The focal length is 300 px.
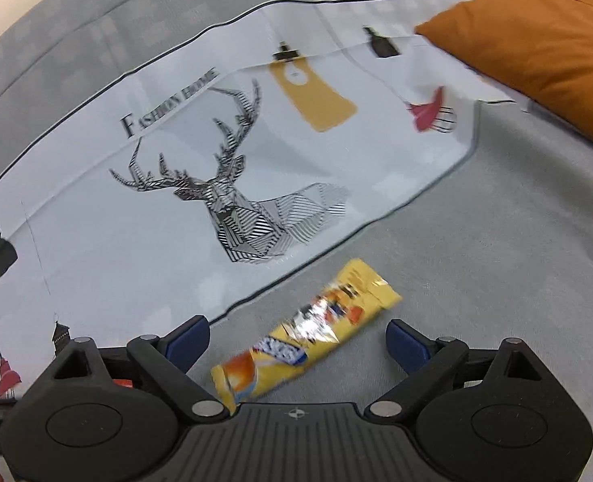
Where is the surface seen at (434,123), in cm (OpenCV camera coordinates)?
(14.8, -12.9, 28.5)

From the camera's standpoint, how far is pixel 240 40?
0.977 ft

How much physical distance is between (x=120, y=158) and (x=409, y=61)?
0.399 meters

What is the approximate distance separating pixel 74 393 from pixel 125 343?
7.74 inches

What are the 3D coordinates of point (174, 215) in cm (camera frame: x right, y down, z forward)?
(-11.6, -2.5, 27.1)

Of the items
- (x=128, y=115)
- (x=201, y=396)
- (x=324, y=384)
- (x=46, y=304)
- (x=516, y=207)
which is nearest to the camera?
(x=201, y=396)

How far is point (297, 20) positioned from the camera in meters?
0.317

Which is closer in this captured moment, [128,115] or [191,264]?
[191,264]

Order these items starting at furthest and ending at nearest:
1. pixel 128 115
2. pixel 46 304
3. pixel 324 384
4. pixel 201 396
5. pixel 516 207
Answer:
pixel 128 115 → pixel 46 304 → pixel 516 207 → pixel 324 384 → pixel 201 396

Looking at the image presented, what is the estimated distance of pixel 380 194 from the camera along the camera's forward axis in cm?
25.3

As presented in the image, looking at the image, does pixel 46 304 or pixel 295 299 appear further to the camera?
pixel 46 304

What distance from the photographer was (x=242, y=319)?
0.201 metres

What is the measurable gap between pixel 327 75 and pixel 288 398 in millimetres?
337

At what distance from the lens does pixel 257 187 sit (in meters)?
0.280

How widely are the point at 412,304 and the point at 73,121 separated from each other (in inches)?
15.74

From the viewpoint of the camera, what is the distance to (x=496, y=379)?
0.192 ft

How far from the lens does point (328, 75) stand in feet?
1.063

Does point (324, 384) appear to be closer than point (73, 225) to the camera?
Yes

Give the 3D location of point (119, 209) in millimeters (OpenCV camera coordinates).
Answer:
(-182, -34, 271)

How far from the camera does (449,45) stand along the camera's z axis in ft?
1.127

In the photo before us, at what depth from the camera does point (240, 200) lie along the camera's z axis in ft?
0.898

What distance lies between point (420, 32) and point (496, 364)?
20.36 inches

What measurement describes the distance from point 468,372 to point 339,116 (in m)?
0.286
